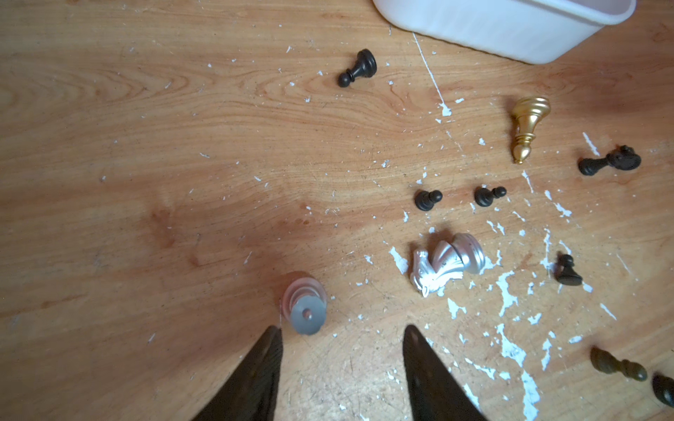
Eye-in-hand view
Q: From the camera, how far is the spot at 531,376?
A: approx. 18.0 centimeters
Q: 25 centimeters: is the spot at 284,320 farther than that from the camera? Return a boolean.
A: false
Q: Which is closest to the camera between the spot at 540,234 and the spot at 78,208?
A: the spot at 78,208
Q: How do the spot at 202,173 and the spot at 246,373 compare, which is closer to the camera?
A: the spot at 246,373
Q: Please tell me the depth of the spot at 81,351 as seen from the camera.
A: approx. 13.1 centimeters
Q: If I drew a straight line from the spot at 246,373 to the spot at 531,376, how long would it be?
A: approx. 22.0 centimeters
